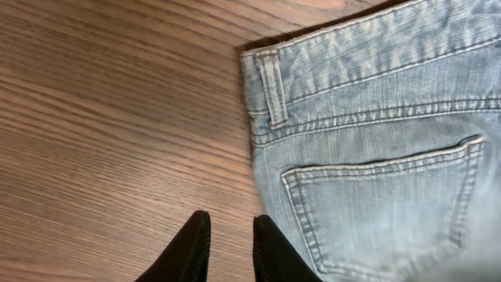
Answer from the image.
Operator: Of the left or right border of the picture, which does the back pocket sit away from?
a. left b. right
Robot: a
Operator: A hand reaching in from which edge of the photo is less likely to knock the back pocket, left or right?
a. right b. left
Robot: b
